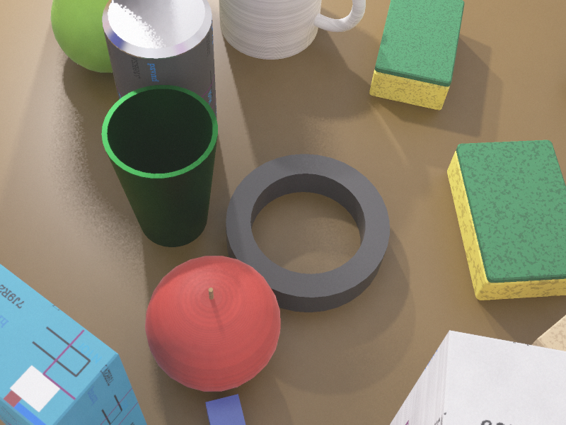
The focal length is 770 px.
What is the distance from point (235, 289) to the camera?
426 mm

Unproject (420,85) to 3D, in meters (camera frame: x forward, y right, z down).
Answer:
(0.567, 0.102, -0.094)

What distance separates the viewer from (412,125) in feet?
1.901

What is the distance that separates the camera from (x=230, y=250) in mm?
500

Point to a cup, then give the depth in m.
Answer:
[164, 146], 0.499 m

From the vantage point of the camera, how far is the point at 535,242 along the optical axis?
0.494 m

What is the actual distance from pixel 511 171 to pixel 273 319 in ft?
0.666

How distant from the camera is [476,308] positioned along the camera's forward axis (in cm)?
50.5

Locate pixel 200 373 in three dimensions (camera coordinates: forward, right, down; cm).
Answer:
(42.1, -4.5, 8.9)

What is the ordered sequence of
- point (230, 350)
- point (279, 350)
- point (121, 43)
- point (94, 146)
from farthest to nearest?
point (94, 146) > point (279, 350) > point (121, 43) > point (230, 350)

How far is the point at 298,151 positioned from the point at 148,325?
0.622 feet

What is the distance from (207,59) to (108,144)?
0.288 feet

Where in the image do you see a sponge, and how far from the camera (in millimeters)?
(418,52), 571 millimeters

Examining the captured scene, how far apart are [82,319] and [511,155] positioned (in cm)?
30.8

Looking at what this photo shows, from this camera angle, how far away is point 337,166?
1.732 feet

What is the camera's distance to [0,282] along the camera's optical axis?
0.979 feet

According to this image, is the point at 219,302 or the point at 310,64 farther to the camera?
the point at 310,64

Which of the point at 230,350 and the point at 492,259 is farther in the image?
the point at 492,259

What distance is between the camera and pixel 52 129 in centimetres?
56.2
